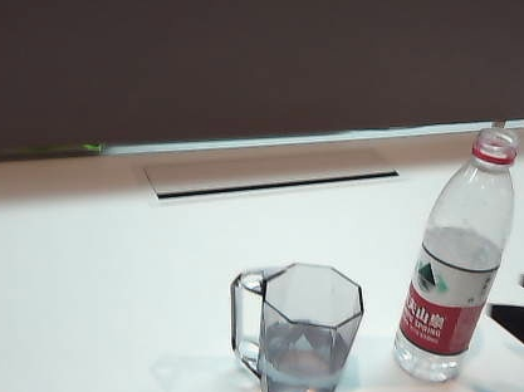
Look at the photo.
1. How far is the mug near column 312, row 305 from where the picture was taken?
47.7 cm
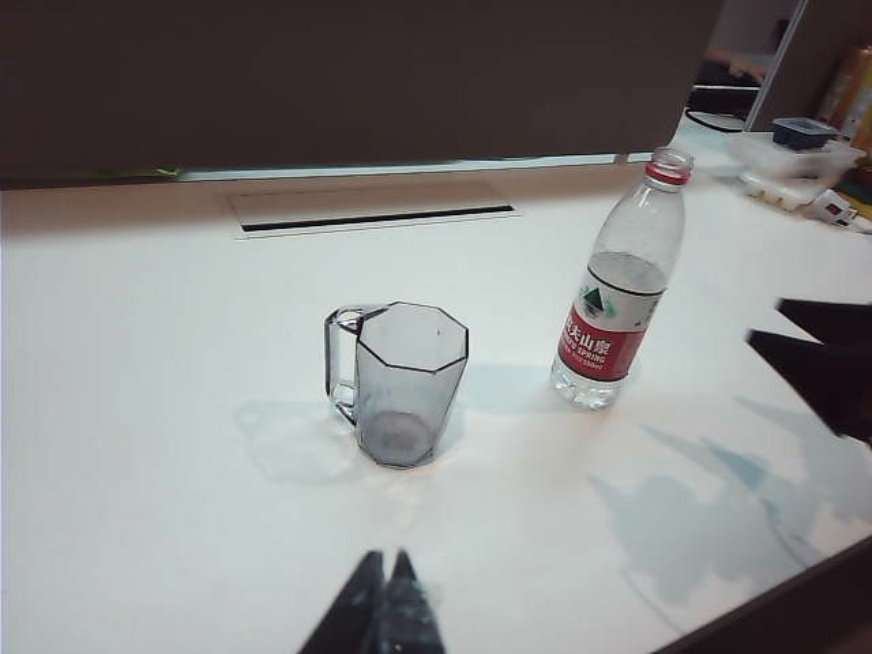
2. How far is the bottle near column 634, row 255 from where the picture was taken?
46.6 cm
